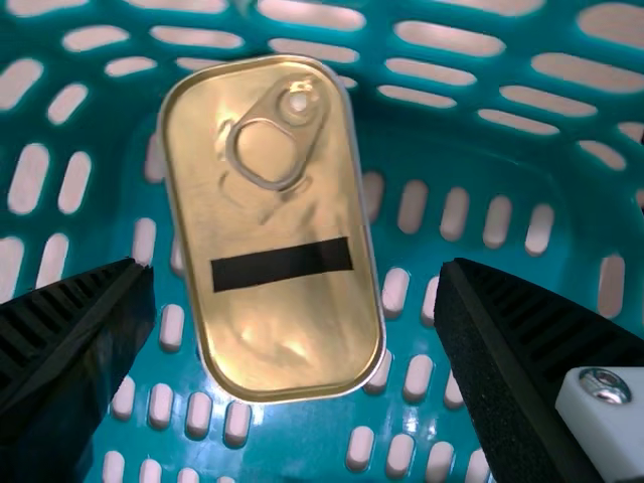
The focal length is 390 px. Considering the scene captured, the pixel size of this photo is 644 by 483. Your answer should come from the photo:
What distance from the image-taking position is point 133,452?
179 millimetres

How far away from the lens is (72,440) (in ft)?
0.24

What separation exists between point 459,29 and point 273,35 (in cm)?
4.9

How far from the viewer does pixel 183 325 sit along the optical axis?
0.17 m

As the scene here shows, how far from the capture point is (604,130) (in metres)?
0.12

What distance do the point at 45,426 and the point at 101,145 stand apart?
0.374 feet

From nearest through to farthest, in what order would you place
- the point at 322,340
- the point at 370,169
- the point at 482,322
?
the point at 482,322 < the point at 322,340 < the point at 370,169

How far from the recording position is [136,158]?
164 millimetres

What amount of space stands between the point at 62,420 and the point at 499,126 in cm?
14.5

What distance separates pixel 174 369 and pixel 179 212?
92 millimetres

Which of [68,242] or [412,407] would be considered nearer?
[68,242]

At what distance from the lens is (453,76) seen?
111 millimetres

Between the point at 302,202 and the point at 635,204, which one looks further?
the point at 635,204

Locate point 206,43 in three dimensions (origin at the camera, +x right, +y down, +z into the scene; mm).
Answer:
(-34, -57, 115)

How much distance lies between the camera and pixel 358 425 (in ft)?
0.57

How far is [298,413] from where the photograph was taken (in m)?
0.17

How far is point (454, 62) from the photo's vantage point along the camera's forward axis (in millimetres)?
104

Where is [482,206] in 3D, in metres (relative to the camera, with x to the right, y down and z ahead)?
(0.067, -0.012, 0.163)

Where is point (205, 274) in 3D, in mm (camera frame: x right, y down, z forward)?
(-34, 11, 114)

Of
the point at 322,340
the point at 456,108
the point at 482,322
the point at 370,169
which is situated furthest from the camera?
the point at 370,169

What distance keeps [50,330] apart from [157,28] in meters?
0.08

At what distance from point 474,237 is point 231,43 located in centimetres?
11.8
